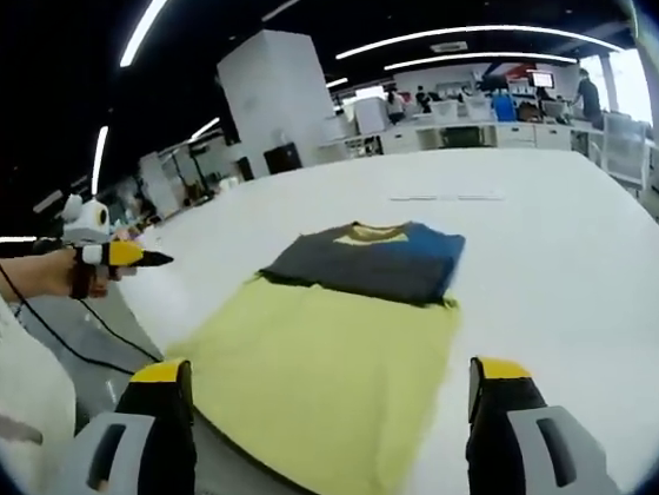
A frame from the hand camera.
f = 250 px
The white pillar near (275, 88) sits 2.62 m from the camera.
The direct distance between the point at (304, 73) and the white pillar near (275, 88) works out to 0.56 m.
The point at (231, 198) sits 1.32 m from the camera.
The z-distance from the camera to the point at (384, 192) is 0.66 m.
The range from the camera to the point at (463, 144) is 2.71 m.
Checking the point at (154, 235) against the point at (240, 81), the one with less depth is the point at (154, 235).
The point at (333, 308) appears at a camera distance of 0.32 m.
